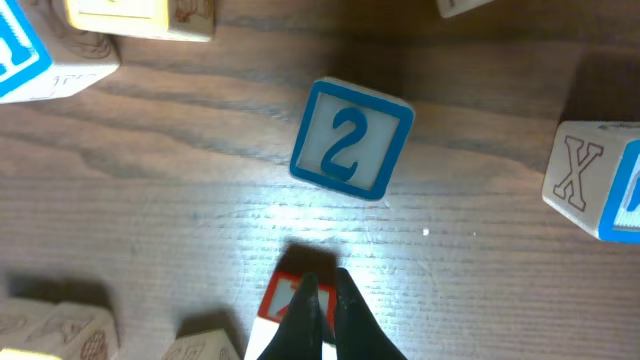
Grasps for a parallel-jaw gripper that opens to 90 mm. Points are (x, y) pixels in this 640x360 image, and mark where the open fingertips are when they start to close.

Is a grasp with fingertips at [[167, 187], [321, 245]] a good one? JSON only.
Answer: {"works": false, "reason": "misses"}

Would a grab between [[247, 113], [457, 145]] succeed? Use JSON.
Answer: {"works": true}

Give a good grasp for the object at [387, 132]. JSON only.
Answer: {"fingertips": [[278, 106], [422, 152]]}

